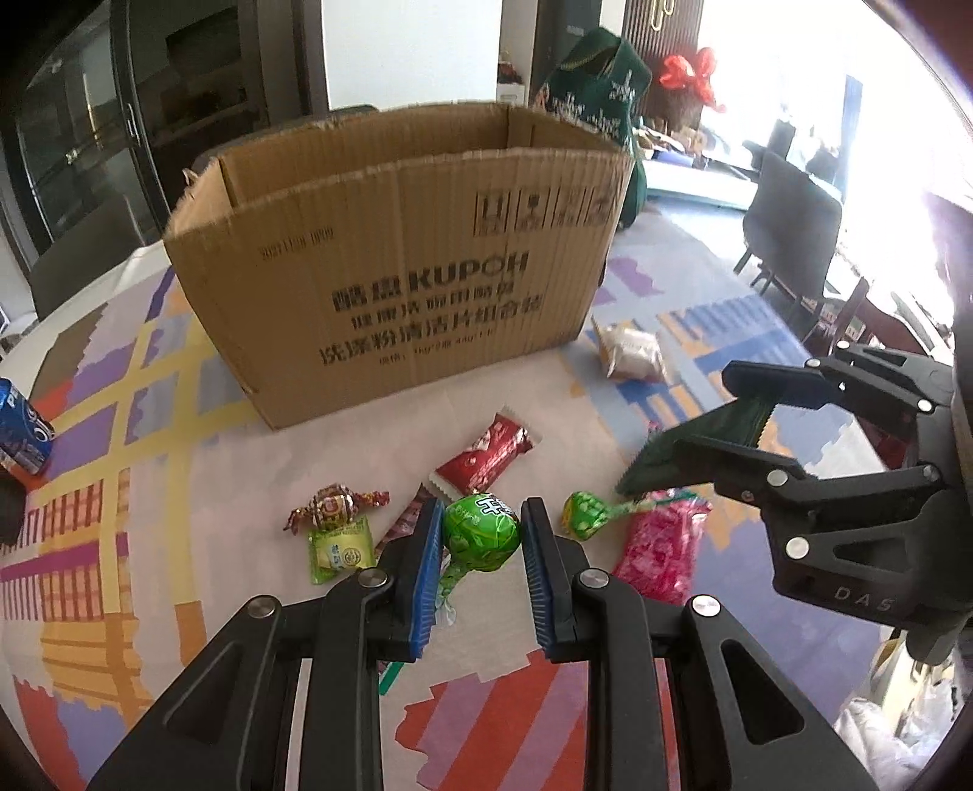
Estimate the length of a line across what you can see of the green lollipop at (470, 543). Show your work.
Physical size ≈ 2.4 cm
Edges: (449, 505), (485, 571)
Size in pixels = √((485 - 449)² + (571 - 505)²) = 75 px
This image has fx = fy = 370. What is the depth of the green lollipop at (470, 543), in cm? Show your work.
Depth = focal length × physical size / size in pixels = 370 × 2.4 / 75 = 11.8 cm
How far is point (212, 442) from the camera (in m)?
0.216
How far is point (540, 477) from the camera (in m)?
0.216
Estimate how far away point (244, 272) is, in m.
0.127
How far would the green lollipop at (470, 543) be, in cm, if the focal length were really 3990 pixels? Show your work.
Depth = focal length × physical size / size in pixels = 3990 × 2.4 / 75 = 127.7 cm
